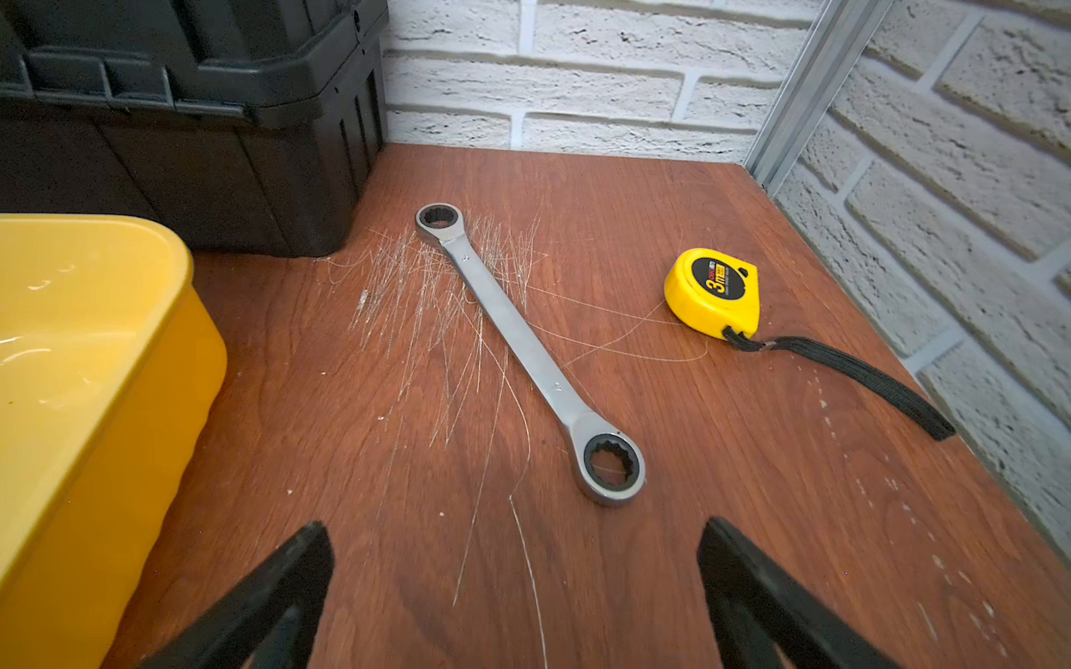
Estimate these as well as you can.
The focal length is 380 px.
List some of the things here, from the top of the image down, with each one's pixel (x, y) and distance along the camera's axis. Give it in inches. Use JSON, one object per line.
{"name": "black plastic toolbox", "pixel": [255, 126], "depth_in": 7.5}
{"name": "yellow tape measure", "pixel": [709, 290], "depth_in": 9.5}
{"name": "silver ratchet wrench", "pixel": [589, 434], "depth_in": 7.3}

